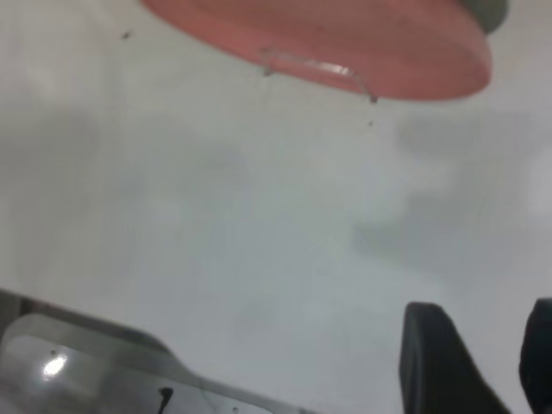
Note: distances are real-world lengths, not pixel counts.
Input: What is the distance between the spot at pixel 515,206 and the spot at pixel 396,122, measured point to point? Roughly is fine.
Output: 11 cm
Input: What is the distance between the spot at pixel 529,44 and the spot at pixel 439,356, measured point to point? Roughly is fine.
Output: 35 cm
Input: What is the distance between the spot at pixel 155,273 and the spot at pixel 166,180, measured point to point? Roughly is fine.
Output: 8 cm
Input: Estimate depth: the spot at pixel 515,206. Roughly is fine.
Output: 39 cm
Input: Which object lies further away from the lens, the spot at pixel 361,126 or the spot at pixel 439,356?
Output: The spot at pixel 361,126
